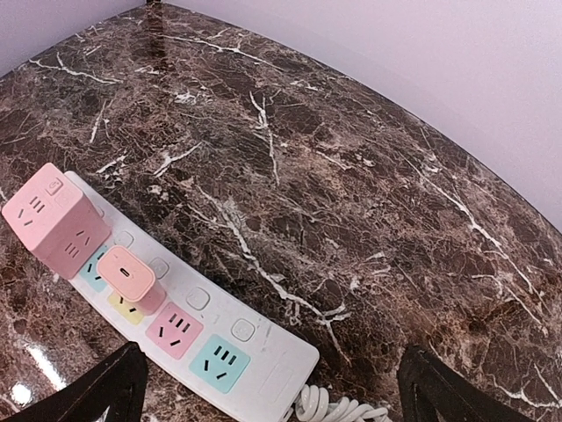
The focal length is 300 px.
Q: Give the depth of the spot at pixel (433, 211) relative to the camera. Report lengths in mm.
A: 342 mm
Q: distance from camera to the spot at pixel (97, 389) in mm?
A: 62 mm
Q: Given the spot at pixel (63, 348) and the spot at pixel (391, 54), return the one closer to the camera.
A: The spot at pixel (63, 348)
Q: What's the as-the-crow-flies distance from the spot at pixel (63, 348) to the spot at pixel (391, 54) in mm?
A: 585 mm
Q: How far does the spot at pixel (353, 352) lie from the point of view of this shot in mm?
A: 241 mm
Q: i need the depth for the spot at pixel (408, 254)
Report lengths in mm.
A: 304 mm
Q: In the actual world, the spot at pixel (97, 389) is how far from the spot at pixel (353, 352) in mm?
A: 229 mm
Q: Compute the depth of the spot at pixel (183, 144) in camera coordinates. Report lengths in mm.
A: 340 mm
